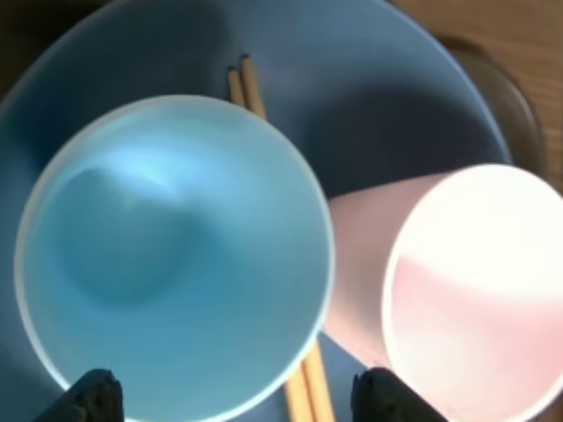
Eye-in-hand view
depth to the point at x=138, y=289 ... 0.214 m
farther one between the point at x=472, y=4 and the point at x=377, y=390 ... The point at x=472, y=4
camera depth of the point at x=496, y=181 ... 0.179 m
camera range to the point at x=311, y=121 ... 0.241 m
the point at x=328, y=117 observed depth ... 0.241 m
distance camera to the point at x=337, y=179 ... 0.250 m
